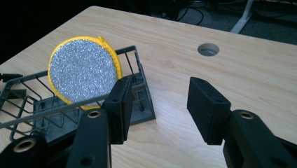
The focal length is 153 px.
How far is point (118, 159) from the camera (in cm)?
24.8
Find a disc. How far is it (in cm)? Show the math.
Pixel: (82, 71)
Edge pixels: (47, 77), (117, 57)
Span in the image = sqrt((117 - 47)^2 + (77 - 57)^2) = 73 px
Physical span: about 11.4 cm
Distance = focal length * physical span / span in the image = 153 * 11.4 / 73 = 23.9 cm
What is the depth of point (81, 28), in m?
0.547
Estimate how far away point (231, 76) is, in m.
0.312
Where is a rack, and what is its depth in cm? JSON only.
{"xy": [146, 113], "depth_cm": 27.4}
